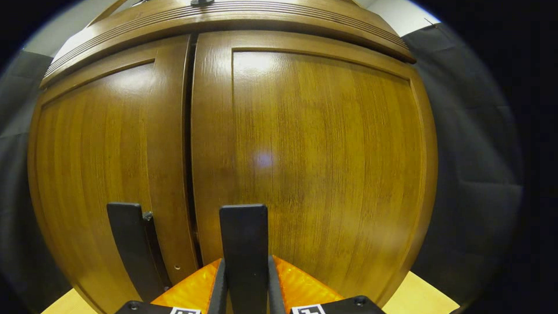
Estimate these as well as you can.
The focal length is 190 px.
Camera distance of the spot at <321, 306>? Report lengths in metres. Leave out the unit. 0.058
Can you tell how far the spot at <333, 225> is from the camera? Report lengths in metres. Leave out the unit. 0.163
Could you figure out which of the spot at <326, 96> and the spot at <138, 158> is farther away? spot at <326, 96>
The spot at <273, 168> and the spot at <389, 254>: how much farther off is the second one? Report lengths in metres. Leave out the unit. 0.027
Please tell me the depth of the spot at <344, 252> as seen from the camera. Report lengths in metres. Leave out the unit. 0.167
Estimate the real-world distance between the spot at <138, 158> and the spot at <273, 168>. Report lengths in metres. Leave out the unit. 0.120
